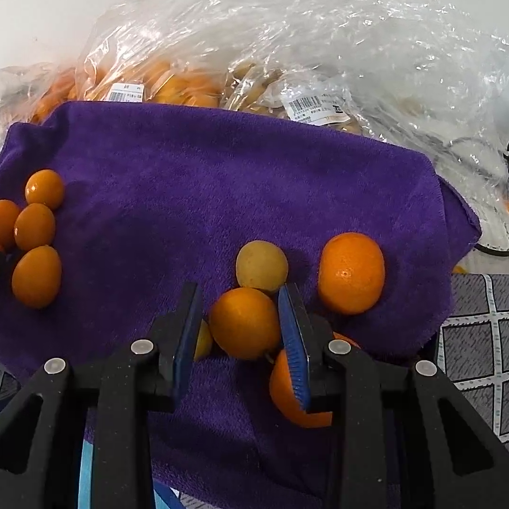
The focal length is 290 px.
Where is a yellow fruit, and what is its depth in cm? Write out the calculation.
Pixel: (262, 267)
Endpoints: (236, 259), (288, 274)
Span in the image = sqrt((288 - 236)^2 + (274 - 259)^2) = 54 px
Actual span ≈ 2.6 cm
Depth = focal length * actual span / span in the image = 290 * 2.6 / 54 = 14.0 cm
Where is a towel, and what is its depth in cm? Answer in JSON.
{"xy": [211, 179], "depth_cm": 20.5}
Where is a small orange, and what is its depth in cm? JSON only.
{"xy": [245, 323], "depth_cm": 11.3}
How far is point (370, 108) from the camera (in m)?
0.20
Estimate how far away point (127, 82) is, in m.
0.26
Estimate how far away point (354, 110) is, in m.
0.20
